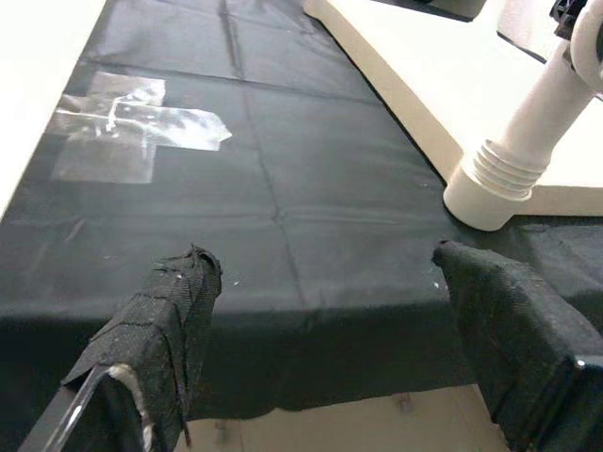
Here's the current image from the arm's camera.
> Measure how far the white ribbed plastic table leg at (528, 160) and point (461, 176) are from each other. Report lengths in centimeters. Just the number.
4.8
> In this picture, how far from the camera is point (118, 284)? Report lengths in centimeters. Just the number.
19.3
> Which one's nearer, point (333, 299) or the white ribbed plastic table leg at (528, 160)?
point (333, 299)
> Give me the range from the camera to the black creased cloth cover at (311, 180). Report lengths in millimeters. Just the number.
303
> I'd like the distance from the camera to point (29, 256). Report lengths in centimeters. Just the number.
19.0
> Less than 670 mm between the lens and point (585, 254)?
yes
